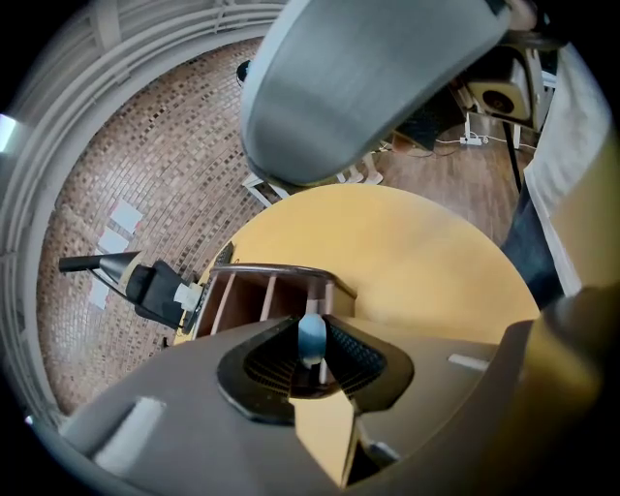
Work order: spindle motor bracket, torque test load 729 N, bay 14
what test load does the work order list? The work order lists a test load of 729 N.
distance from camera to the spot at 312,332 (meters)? about 0.085 metres
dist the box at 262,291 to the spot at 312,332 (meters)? about 0.109 metres
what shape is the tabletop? Round
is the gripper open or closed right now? Looks closed on something blue
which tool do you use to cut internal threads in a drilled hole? A tap
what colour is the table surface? The table surface is yellow.
